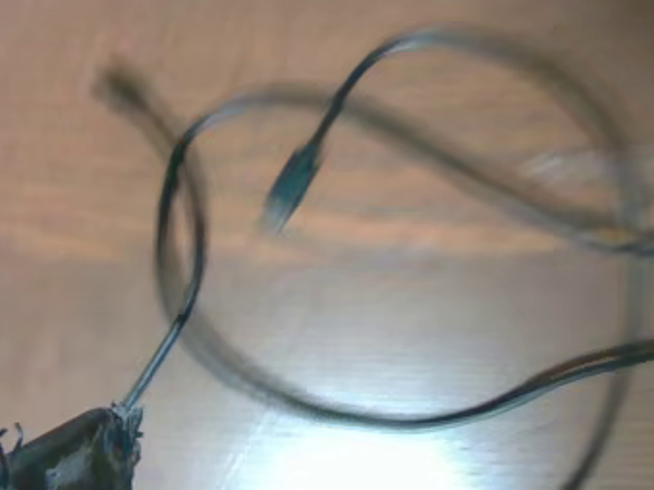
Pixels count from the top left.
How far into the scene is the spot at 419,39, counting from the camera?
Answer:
12.1 in
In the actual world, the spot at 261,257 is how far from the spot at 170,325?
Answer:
2.4 in
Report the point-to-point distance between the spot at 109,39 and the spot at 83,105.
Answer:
1.5 in
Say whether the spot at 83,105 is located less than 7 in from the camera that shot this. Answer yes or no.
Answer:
no
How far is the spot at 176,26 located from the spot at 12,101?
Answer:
4.1 in
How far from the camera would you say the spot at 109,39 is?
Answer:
14.0 in
